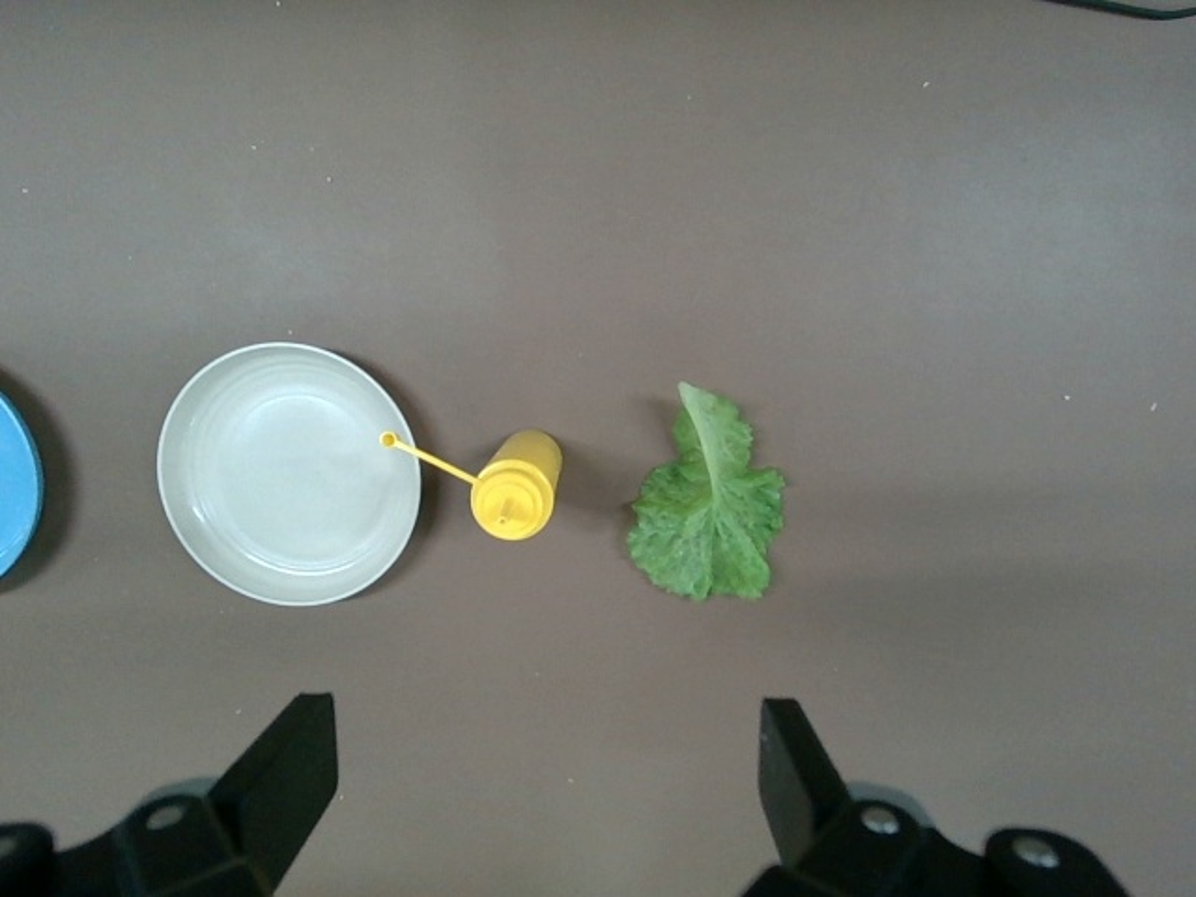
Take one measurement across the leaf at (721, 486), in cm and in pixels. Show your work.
Actual size ≈ 14.0 cm
Endpoints: (680, 596), (746, 423)
Size in pixels = √((746 − 680)² + (596 − 423)²) = 185 px
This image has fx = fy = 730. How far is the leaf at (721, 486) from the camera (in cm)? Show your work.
Distance from the camera = focal length × actual size ÷ size in pixels = 730 × 14.0 ÷ 185 = 55.2 cm
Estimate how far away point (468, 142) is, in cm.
51.9
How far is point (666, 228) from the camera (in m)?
0.524
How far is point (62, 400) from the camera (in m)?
0.555
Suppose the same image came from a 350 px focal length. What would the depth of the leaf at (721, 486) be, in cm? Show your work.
Distance from the camera = focal length × actual size ÷ size in pixels = 350 × 14.0 ÷ 185 = 26.5 cm
